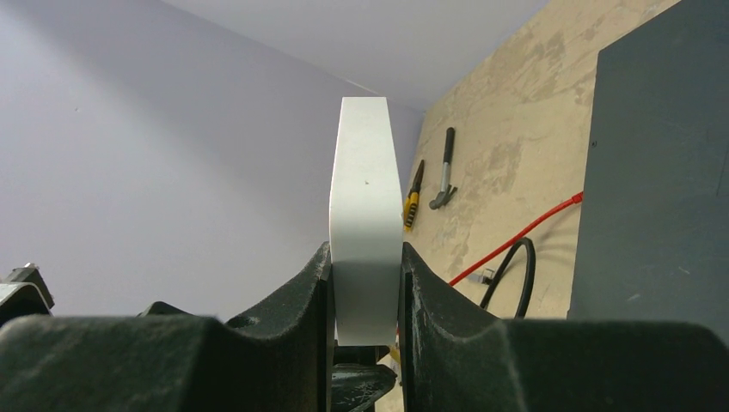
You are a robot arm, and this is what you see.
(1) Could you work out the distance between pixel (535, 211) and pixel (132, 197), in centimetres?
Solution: Going straight from pixel (535, 211) to pixel (132, 197) covers 72.7 centimetres.
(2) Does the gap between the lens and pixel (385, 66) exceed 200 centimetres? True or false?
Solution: False.
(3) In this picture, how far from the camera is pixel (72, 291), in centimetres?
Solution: The distance between the lens and pixel (72, 291) is 68.0 centimetres.
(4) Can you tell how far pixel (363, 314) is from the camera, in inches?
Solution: The camera sees pixel (363, 314) at a depth of 5.0 inches.
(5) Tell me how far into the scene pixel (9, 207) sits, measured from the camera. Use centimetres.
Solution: Relative to the camera, pixel (9, 207) sits at a depth of 67.0 centimetres.
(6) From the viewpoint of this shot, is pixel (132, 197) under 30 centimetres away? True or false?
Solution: False.
